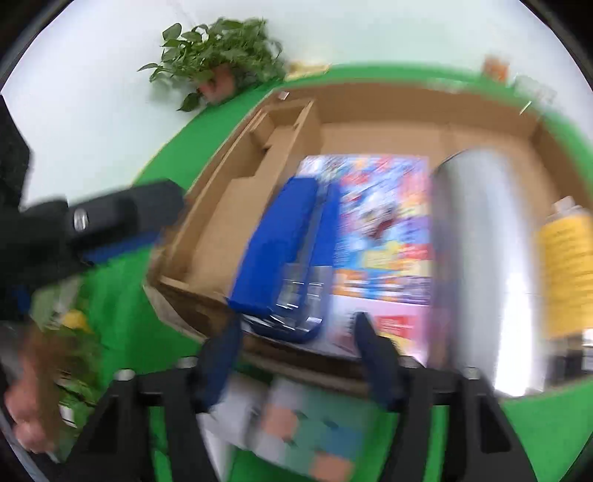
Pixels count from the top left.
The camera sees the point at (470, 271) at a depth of 4.1 inches.
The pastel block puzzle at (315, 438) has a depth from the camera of 4.1 inches.
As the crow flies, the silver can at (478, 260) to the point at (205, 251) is 8.4 inches.
